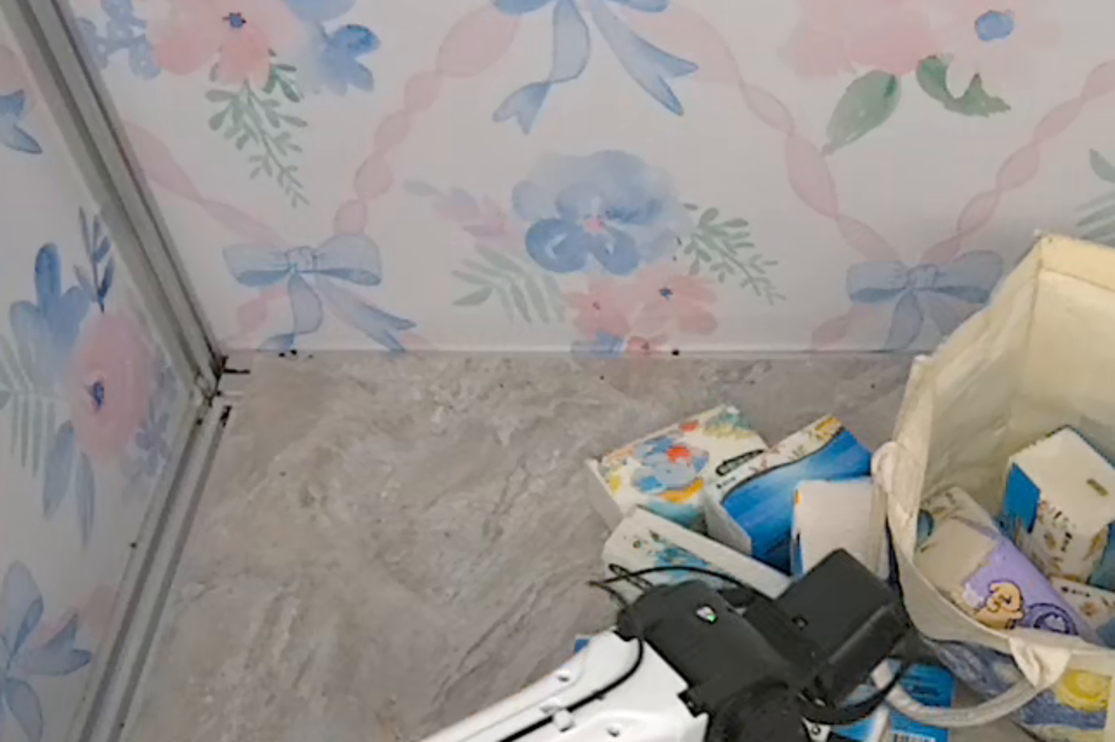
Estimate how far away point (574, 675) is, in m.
0.550
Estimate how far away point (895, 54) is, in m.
1.032
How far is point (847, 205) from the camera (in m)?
1.146
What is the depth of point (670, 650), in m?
0.574
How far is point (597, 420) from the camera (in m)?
1.194
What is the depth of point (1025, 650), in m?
0.735
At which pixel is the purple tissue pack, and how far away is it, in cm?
(1017, 592), 82.2 cm
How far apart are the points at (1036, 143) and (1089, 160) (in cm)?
5.3
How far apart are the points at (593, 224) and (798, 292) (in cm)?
20.2
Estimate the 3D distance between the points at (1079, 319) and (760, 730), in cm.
47.1
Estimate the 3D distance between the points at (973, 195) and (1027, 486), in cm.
30.0
